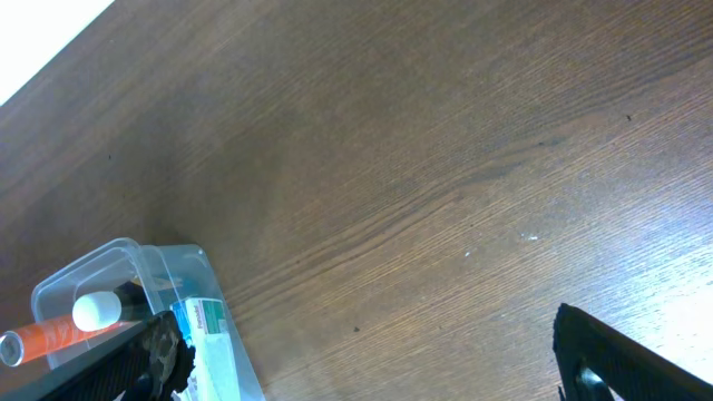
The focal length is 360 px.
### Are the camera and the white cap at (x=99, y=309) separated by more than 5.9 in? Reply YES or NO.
YES

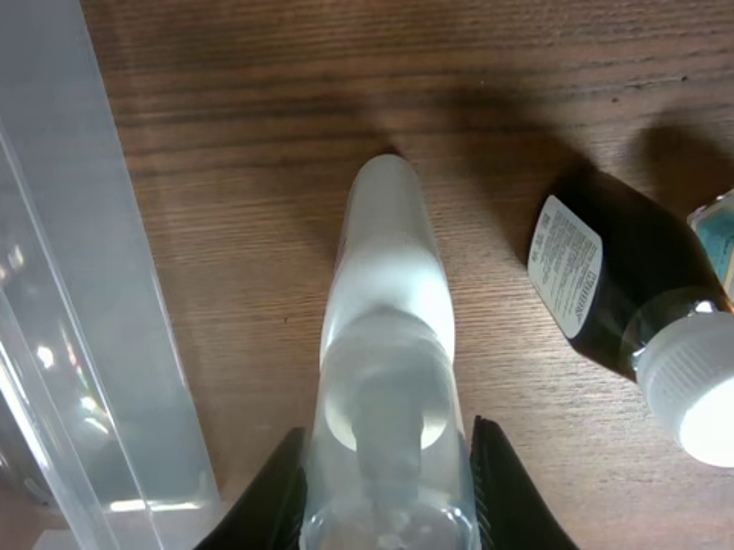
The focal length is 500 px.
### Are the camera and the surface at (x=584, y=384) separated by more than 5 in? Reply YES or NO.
YES

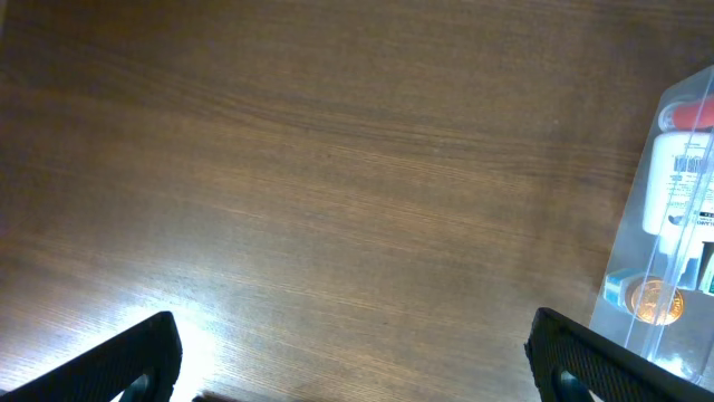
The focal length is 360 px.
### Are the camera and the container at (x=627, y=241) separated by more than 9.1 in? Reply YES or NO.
YES

